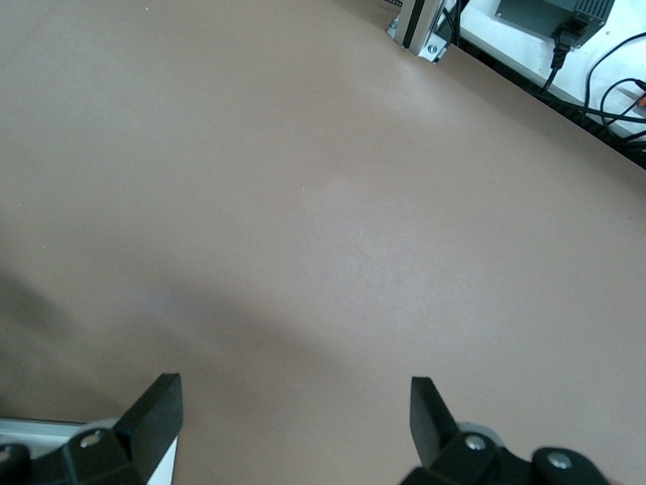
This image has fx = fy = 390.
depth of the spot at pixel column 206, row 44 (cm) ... 50.8
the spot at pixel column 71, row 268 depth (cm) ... 48.2
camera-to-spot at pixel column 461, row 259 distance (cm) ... 48.0
